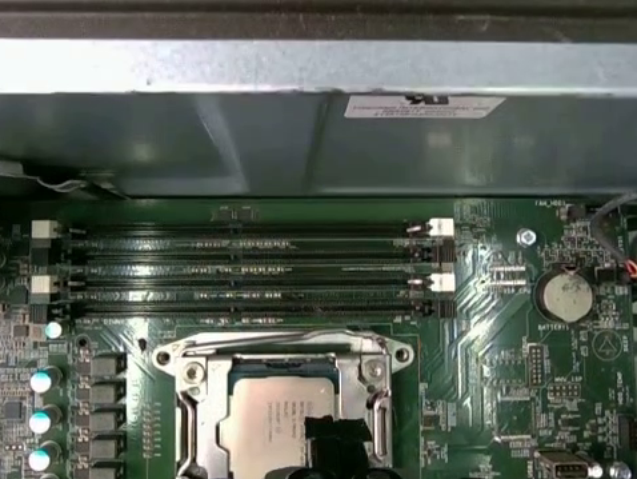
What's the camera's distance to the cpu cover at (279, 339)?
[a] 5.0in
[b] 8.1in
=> b
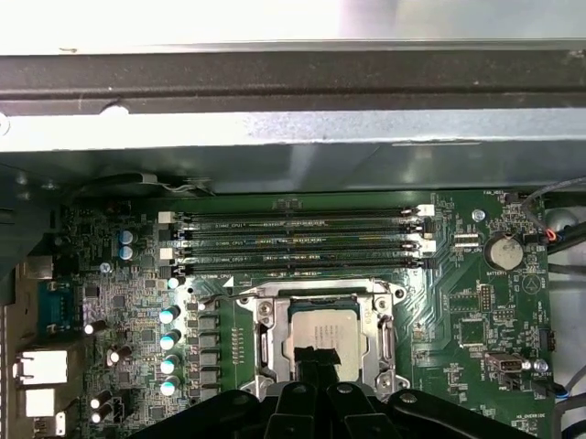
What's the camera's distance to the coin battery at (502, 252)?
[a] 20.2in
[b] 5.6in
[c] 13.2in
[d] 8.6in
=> d
